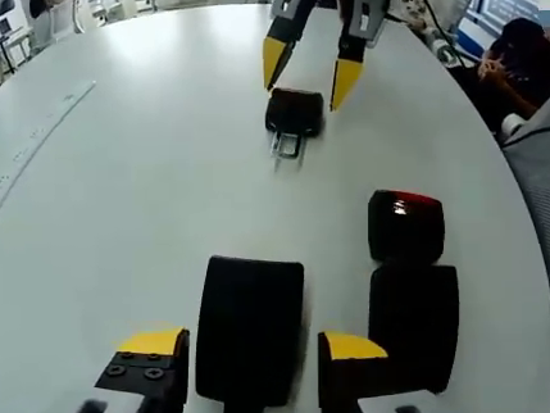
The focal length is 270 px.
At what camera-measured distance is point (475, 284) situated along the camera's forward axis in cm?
15.6

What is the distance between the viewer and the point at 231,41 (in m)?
0.39

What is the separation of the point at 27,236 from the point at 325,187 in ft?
0.84

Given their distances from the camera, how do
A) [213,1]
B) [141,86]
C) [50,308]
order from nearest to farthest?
1. [50,308]
2. [141,86]
3. [213,1]

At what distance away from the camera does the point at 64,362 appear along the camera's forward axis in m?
0.11

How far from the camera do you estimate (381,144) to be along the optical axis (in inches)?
9.25

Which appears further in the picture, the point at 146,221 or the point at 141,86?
the point at 141,86

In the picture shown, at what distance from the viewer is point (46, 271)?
5.75 inches

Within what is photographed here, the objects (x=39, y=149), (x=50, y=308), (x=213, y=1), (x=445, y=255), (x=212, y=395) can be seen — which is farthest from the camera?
(x=213, y=1)

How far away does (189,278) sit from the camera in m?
0.16

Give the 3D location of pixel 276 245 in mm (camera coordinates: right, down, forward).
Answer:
(1, 25, 172)

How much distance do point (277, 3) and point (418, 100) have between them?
211mm

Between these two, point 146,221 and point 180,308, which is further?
point 146,221

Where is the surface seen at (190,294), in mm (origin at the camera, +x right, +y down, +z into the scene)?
(-50, 53, 151)

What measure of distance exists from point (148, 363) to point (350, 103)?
0.947ft

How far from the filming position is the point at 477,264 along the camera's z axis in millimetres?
164

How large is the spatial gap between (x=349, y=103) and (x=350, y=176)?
0.11m

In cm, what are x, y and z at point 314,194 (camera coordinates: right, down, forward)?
(2.9, -0.9, 19.7)

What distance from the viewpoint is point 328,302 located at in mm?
151

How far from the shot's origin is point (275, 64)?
0.691 feet

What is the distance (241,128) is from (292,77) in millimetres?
123

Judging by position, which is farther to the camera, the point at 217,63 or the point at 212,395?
the point at 217,63

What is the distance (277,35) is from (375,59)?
23.8 cm
